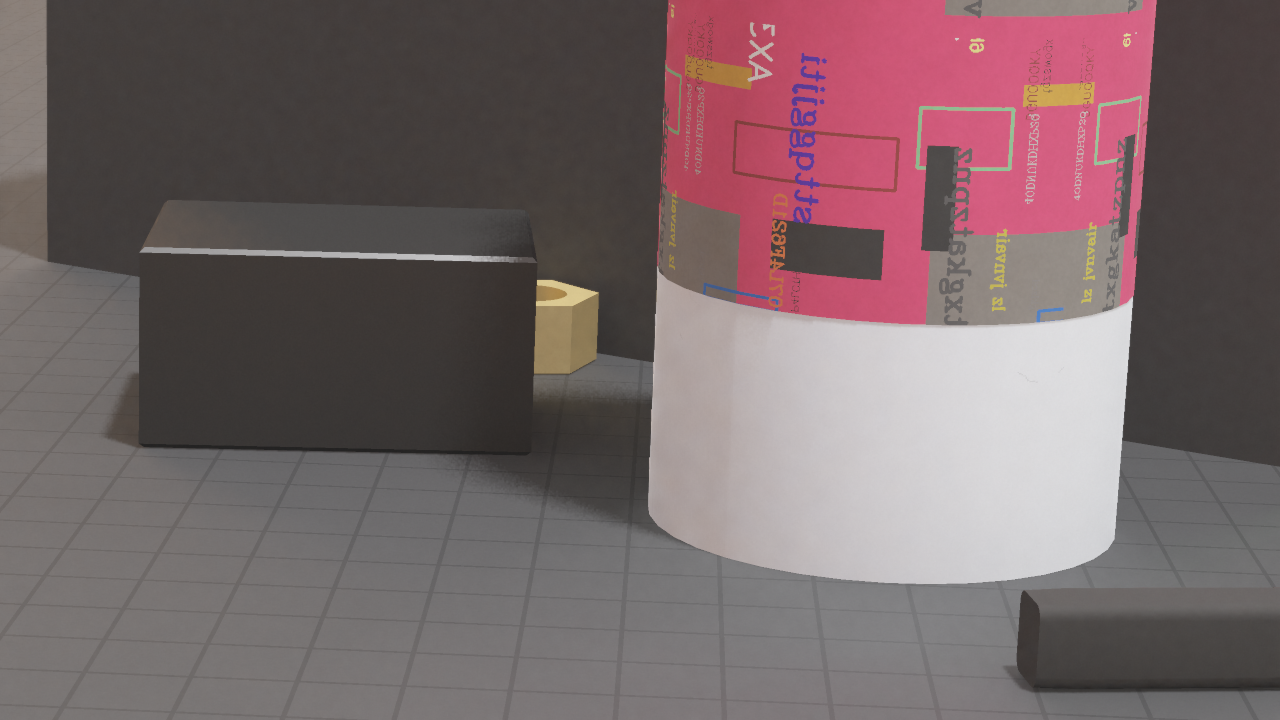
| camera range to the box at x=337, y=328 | 51.4 cm |
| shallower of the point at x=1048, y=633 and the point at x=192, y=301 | the point at x=1048, y=633 |
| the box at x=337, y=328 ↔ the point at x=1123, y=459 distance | 14.1 cm |
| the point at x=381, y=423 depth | 51.8 cm |
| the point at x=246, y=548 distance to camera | 46.0 cm |
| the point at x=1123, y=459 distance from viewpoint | 53.6 cm |
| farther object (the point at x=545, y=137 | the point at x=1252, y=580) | the point at x=545, y=137 |
